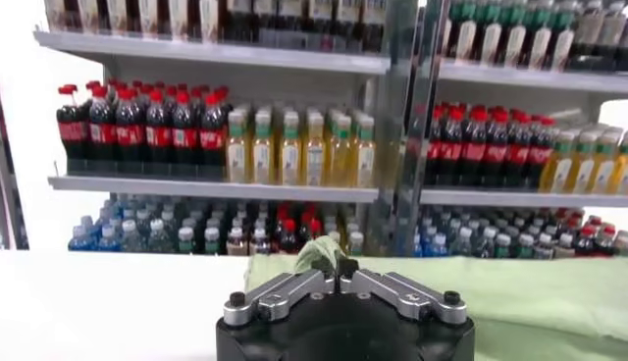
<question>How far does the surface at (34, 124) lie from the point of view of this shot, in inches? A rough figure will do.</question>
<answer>Maybe 57 in.</answer>
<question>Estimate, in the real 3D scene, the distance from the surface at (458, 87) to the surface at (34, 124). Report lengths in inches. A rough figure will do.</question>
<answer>72 in or so.</answer>
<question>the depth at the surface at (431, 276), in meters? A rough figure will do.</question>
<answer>It's 0.38 m away.</answer>
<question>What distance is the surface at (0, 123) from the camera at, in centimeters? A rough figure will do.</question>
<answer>It's roughly 74 cm from the lens.</answer>
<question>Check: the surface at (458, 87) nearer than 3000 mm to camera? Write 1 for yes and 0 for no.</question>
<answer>1</answer>
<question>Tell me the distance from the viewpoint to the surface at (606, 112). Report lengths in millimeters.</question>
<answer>1338 mm, roughly.</answer>
